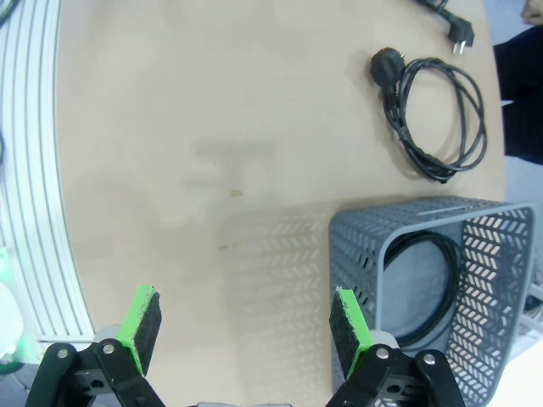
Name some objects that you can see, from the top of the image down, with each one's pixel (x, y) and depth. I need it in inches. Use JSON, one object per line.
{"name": "black power cable", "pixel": [461, 34], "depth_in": 11.8}
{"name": "black power cable", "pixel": [389, 69], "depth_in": 11.3}
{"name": "white ribbed panel", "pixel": [34, 232], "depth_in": 15.8}
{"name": "gray plastic basket", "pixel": [495, 239], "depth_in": 12.3}
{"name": "black power cable", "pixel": [451, 252], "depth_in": 14.3}

